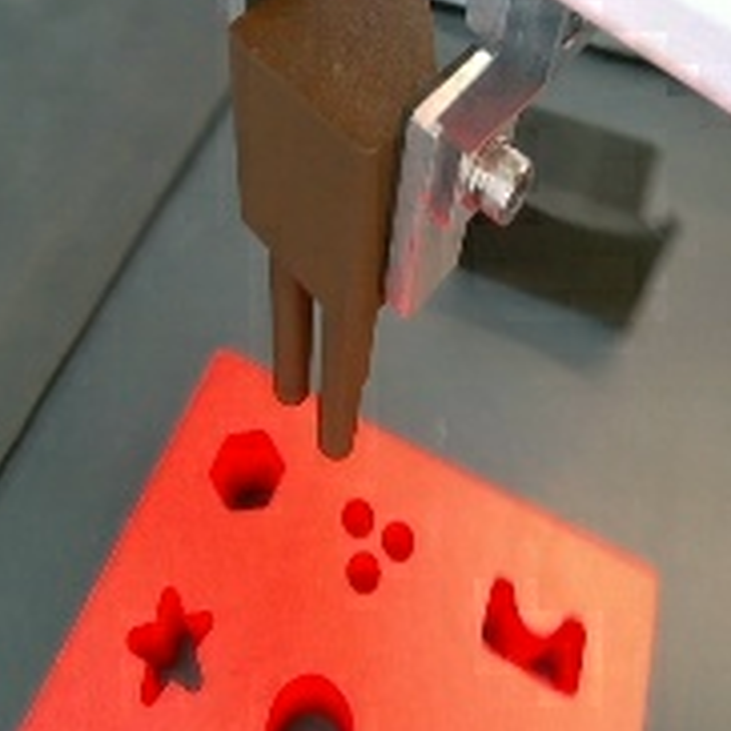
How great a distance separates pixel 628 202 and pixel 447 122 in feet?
1.33

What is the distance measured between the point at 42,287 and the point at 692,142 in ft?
1.61

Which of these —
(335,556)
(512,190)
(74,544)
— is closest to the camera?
(512,190)

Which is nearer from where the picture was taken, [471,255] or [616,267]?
[616,267]

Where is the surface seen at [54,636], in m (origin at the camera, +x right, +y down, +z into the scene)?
(-0.161, 0.106, 0.315)

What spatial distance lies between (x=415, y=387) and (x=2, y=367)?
0.25 metres

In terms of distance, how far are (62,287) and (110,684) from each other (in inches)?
8.06

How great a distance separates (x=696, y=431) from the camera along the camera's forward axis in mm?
397

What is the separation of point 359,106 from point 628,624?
24.2cm

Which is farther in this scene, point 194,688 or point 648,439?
point 648,439

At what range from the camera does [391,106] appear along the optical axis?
0.386ft

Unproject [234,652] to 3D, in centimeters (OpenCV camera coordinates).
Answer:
(-5.7, 9.3, 27.1)

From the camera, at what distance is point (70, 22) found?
401 millimetres

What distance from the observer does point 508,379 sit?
1.329 feet

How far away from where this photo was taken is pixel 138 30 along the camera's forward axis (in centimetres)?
44.1

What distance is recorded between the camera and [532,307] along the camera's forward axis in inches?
17.02

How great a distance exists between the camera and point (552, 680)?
0.988 feet

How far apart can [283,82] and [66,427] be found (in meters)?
0.31

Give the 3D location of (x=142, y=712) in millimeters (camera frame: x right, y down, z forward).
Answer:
(-93, 109, 258)

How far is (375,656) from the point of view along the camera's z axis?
0.906ft

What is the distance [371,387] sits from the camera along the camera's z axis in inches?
15.53

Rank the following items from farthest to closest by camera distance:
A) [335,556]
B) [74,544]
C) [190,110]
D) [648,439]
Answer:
[190,110], [648,439], [74,544], [335,556]
